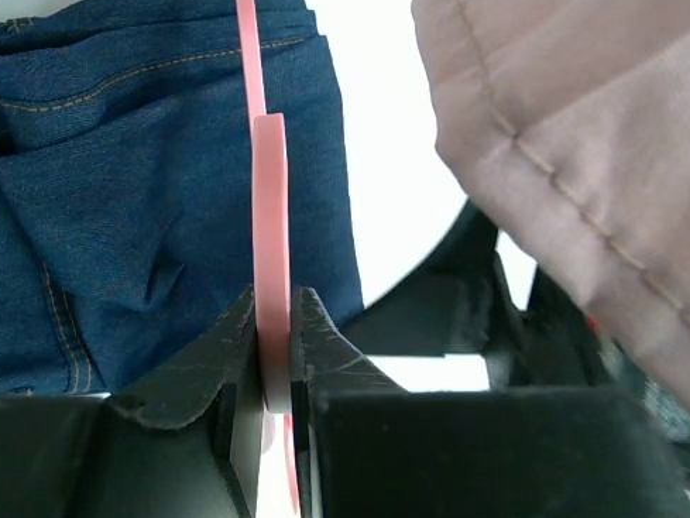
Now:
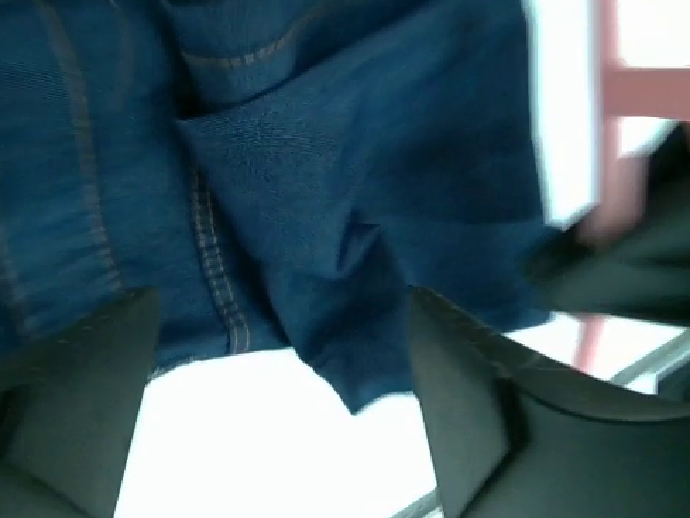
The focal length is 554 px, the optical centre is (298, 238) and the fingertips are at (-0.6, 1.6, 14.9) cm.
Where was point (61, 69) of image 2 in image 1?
out of view
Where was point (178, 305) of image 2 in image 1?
[20, 339]
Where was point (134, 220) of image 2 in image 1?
out of view
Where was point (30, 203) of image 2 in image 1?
out of view
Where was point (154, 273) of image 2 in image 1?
out of view
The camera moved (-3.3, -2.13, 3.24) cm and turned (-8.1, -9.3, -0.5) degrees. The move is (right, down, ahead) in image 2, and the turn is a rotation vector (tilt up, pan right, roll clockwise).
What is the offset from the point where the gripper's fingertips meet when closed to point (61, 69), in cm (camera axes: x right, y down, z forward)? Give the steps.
Match in image 1: out of view, so can't triangulate
Estimated depth ≈ 20.7 cm
Right of the camera = (x − centre x) × depth ÷ focal length = (61 − 298) × 20.7 ÷ 554 = -8.9 cm
Down from the camera = (y − centre y) × depth ÷ focal length = (69 − 238) × 20.7 ÷ 554 = -6.3 cm
Offset = (right, down, depth) − fingertips = (-8.9, -6.3, 20.7) − (-0.6, 1.6, 14.9) = (-8.3, -7.9, 5.8) cm
If I closed now, would that point be between the fingertips? no
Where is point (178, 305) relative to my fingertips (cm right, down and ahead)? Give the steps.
Match in image 1: (20, 339)
Lens distortion: small
Corrected for the turn = (20, 339) rotated by (8.1, 9.3, 0.5) degrees = (128, 254)
Parallax in y = 254 − 305 = -51 px
Pixels from centre = 254 − 238 = 16 px
Depth = (focal length × move down − pixels from centre × move ahead) ÷ parallax = (554 × (-2.13) − 16 × 3.24) ÷ (-51) = (-1180.02 − 51.84) ÷ (-51) = -1231.86 ÷ (-51) = 24.2 cm
Right of the camera = (x − centre x) × depth ÷ focal length = (178 − 298) × 24.2 ÷ 554 = -5.2 cm
Down from the camera = (y − centre y) × depth ÷ focal length = (305 − 238) × 24.2 ÷ 554 = 2.9 cm
Offset = (right, down, depth) − fingertips = (-5.2, 2.9, 24.2) − (-0.6, 1.6, 14.9) = (-4.6, 1.3, 9.3) cm
If I closed now, would that point be between the fingertips? no
